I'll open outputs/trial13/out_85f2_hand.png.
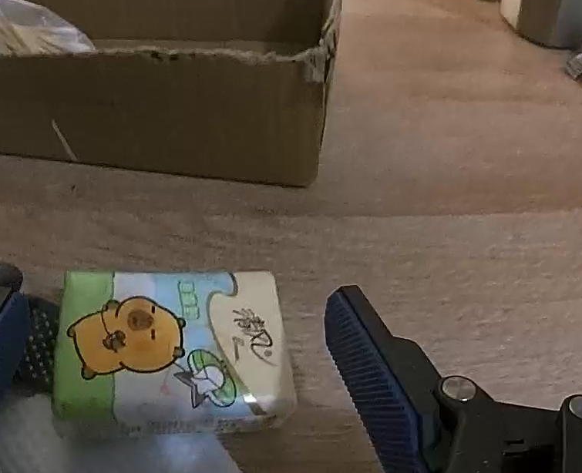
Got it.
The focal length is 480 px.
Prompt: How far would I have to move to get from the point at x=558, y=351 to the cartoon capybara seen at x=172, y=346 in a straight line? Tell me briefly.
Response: I'd say 13.5 centimeters.

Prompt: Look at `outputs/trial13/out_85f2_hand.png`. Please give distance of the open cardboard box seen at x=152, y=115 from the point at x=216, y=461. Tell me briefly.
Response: approx 12.4 centimeters

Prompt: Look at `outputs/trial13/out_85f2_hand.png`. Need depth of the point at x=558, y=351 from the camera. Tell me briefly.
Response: The depth is 15.3 centimeters.

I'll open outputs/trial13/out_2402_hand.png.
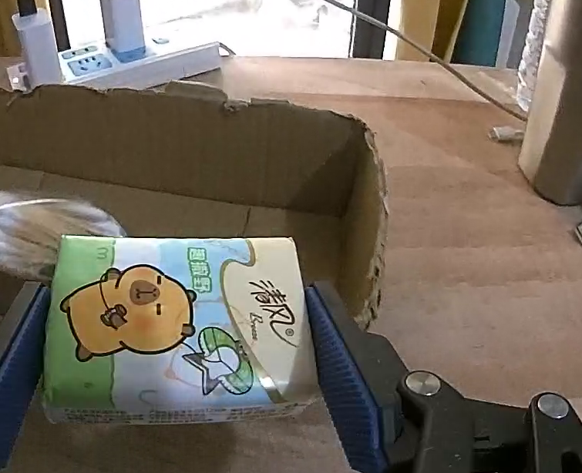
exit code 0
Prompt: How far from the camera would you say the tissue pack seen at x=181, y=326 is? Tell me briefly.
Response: The depth is 10.5 centimeters.

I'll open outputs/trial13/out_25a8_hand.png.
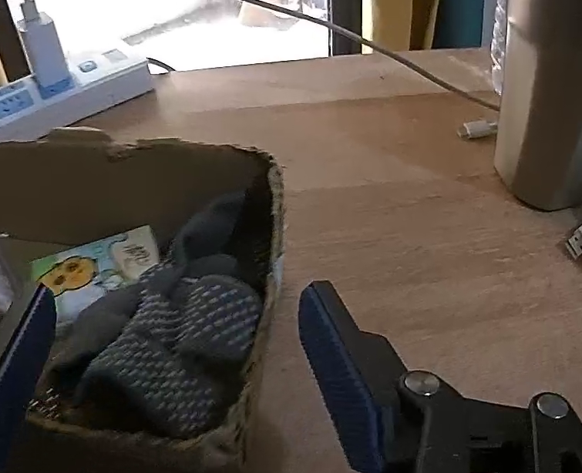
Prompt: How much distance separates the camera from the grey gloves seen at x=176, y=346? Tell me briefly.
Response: Roughly 13.6 centimeters.

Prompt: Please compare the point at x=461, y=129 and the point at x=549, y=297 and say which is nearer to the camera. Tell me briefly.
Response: The point at x=549, y=297 is closer to the camera.

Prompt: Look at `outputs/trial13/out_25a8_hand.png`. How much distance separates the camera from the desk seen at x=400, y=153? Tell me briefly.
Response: 30.3 centimeters from the camera.

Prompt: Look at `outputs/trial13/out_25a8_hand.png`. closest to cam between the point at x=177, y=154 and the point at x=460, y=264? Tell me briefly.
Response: The point at x=177, y=154 is the nearer one.

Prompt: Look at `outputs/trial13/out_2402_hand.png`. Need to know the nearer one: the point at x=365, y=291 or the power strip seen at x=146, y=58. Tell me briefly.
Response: That would be the point at x=365, y=291.

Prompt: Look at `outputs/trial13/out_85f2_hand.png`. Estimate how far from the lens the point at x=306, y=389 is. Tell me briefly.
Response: I'd estimate 14.7 centimeters.

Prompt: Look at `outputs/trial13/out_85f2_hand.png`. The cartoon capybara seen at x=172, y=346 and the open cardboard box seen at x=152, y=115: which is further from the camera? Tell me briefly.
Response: The open cardboard box is the farther one.

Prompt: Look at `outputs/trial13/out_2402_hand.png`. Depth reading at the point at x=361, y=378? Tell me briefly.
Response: Somewhere near 8.7 centimeters.

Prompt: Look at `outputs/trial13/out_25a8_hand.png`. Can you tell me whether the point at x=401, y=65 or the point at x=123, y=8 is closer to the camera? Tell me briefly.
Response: The point at x=401, y=65 is closer to the camera.

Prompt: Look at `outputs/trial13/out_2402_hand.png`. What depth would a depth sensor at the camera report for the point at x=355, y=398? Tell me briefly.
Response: Looks like 8.5 centimeters.

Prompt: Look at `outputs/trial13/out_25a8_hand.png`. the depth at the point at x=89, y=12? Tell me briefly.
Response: 175.0 centimeters, roughly.

